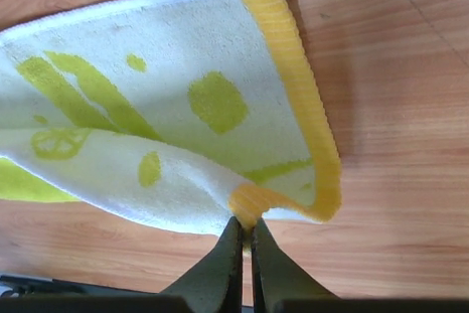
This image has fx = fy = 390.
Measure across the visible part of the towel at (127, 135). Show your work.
True size ~ 9.9 cm
Endpoints: (102, 3), (145, 223)
Size in pixels = sqrt((145 - 102)**2 + (223 - 3)**2) = 224 px
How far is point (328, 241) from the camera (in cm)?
27.6
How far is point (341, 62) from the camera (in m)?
0.154
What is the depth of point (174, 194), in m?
0.175
